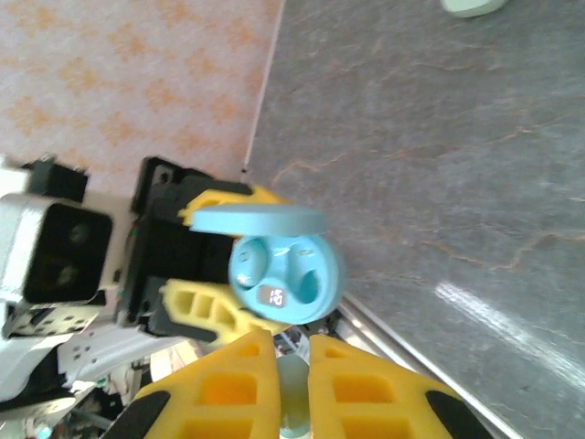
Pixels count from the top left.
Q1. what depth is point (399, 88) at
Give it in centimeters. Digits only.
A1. 41.7

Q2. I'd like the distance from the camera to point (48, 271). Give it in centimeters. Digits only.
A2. 13.7

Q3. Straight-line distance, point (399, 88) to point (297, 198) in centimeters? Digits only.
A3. 22.7

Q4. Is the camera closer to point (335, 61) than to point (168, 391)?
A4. No

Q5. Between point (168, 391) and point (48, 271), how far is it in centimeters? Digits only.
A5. 10.5

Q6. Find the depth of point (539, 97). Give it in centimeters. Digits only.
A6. 30.3

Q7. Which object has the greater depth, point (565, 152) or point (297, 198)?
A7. point (297, 198)

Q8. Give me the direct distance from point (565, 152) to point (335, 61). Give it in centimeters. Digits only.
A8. 31.6

